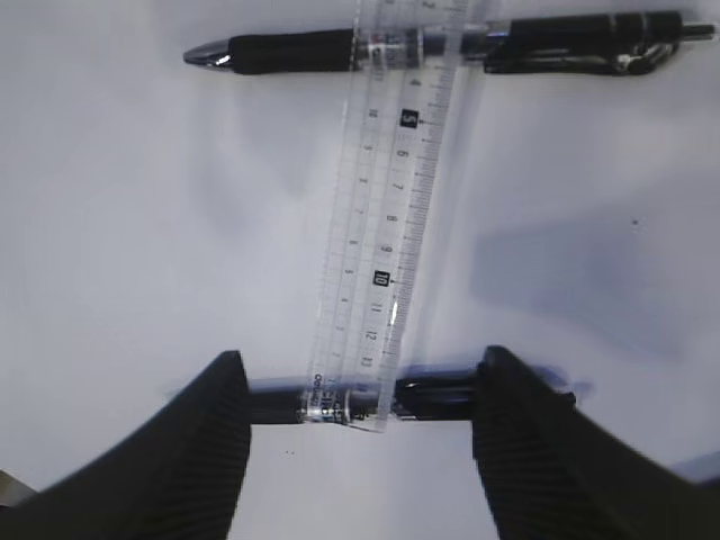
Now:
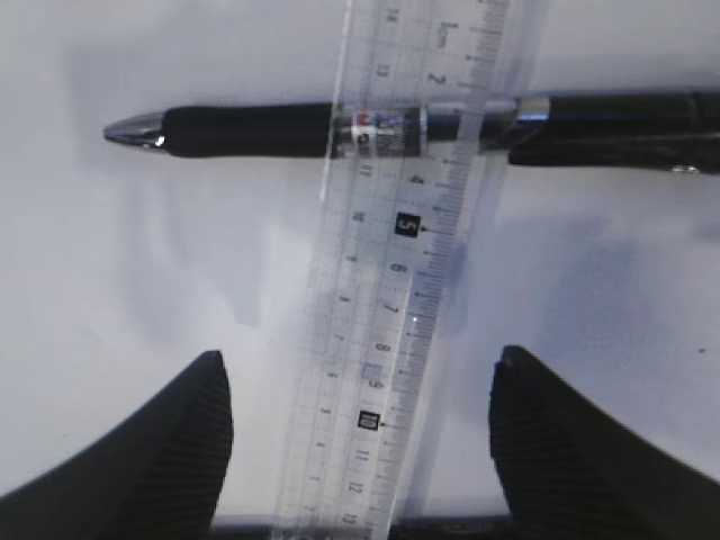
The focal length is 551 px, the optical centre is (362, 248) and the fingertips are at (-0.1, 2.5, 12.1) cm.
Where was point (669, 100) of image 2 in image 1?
[596, 17]
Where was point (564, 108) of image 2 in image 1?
[521, 27]
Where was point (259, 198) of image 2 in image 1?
[298, 106]
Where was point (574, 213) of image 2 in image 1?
[534, 111]
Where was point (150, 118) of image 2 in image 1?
[218, 44]
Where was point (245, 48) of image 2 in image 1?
out of view
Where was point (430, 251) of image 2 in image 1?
[426, 139]
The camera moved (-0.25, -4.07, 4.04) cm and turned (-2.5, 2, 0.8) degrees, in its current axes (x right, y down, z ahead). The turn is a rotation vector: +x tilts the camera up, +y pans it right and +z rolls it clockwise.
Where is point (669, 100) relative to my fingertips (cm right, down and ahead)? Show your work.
In image 1: (596, 17)
Lens distortion: small
Without the rotation = (596, 17) rotated by (2.5, -2, -0.8) degrees = (575, -11)
Parallax in y = -11 - 100 = -111 px
Pixels from centre = -11 - 248 = -259 px
Depth = (focal length * move down - pixels from centre * move ahead) / parallax = (551 * (-4.07) - (-259) * 4.04) / (-111) = (-2242.57 - (-1046.36)) / (-111) = -1196.21 / (-111) = 10.8 cm
Right of the camera = (x - centre x) * depth / focal length = (669 - 362) * 10.8 / 551 = 6.0 cm
Down from the camera = (y - centre y) * depth / focal length = (100 - 248) * 10.8 / 551 = -2.9 cm
From the fingertips = (right, down, depth) - fingertips = (6.0, -2.9, 10.8) - (-0.1, 2.5, 12.1) = (6.1, -5.4, -1.3) cm
Between the fingers? no
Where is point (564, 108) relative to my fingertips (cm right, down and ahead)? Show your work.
In image 1: (521, 27)
Lens distortion: small
Without the rotation = (521, 27) rotated by (2.5, -2, -0.8) degrees = (500, -1)
Parallax in y = -1 - 108 = -109 px
Pixels from centre = -1 - 248 = -249 px
Depth = (focal length * move down - pixels from centre * move ahead) / parallax = (551 * (-4.07) - (-249) * 4.04) / (-109) = (-2242.57 - (-1005.96)) / (-109) = -1236.61 / (-109) = 11.3 cm
Right of the camera = (x - centre x) * depth / focal length = (564 - 362) * 11.3 / 551 = 4.1 cm
Down from the camera = (y - centre y) * depth / focal length = (108 - 248) * 11.3 / 551 = -2.9 cm
From the fingertips = (right, down, depth) - fingertips = (4.1, -2.9, 11.3) - (-0.1, 2.5, 12.1) = (4.2, -5.4, -0.8) cm
Between the fingers? no
